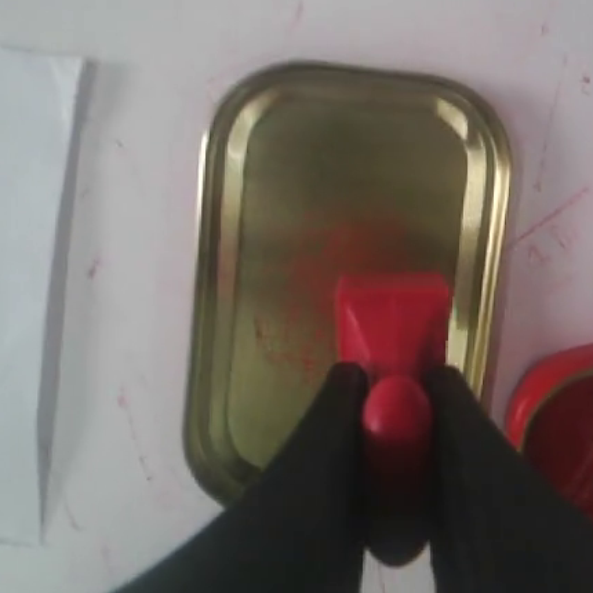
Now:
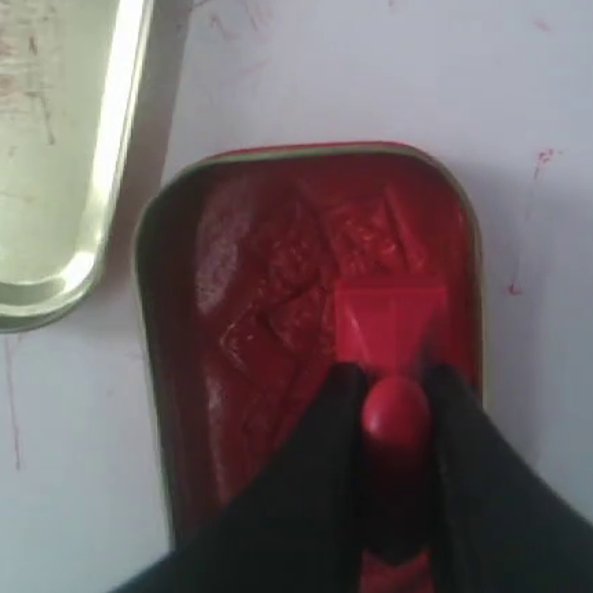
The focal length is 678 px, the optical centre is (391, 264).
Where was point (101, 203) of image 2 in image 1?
hidden
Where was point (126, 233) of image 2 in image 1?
hidden
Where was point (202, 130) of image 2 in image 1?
[528, 337]
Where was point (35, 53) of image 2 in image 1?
hidden
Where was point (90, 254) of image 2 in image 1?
hidden
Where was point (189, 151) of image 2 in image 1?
[519, 355]
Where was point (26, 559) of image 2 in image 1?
out of view
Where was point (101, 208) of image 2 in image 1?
hidden
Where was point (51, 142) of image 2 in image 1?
hidden
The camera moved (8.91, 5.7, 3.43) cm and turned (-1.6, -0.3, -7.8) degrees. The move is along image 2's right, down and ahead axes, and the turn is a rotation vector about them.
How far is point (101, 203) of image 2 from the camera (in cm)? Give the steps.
Match in image 1: hidden, so can't triangulate
Estimated depth ≈ 17.6 cm
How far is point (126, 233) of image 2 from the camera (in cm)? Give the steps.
Match in image 1: hidden, so can't triangulate
Estimated depth ≈ 17.9 cm
